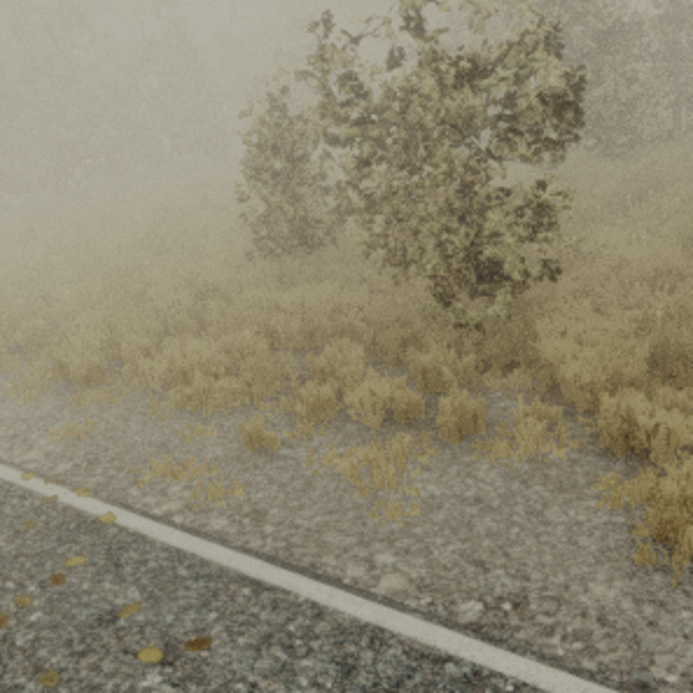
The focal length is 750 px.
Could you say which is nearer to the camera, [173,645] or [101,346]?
[173,645]

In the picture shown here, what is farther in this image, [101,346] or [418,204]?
[101,346]

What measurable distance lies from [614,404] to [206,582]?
3349 millimetres

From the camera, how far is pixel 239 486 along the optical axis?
6000 millimetres

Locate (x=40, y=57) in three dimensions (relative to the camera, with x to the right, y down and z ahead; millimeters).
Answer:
(-9190, -8680, 20928)

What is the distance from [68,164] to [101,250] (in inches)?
393

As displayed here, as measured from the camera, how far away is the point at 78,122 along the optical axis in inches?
909

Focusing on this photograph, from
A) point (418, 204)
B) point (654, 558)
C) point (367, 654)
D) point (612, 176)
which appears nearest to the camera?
point (367, 654)

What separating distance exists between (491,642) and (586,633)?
0.55m

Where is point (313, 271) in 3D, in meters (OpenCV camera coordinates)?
(-0.53, -1.12, 10.88)

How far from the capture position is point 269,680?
391cm

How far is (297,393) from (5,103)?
716 inches

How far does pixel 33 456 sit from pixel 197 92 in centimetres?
2169

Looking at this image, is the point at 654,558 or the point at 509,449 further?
the point at 509,449

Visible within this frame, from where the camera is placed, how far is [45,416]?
310 inches

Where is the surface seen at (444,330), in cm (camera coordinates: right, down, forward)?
(99, -20, 812)

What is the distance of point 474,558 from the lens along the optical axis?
16.4 ft

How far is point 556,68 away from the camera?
661 centimetres

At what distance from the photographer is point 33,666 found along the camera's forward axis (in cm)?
410

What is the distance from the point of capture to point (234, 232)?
545 inches

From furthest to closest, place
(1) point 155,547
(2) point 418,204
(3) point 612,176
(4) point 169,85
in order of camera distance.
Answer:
(4) point 169,85
(3) point 612,176
(2) point 418,204
(1) point 155,547

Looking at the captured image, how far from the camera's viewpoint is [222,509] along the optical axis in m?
5.78

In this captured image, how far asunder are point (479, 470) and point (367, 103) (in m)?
3.78
